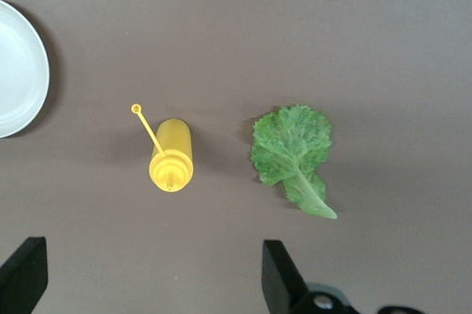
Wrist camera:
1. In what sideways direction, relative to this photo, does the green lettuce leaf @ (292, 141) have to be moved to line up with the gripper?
left
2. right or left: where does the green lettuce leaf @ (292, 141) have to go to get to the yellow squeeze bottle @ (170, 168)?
left
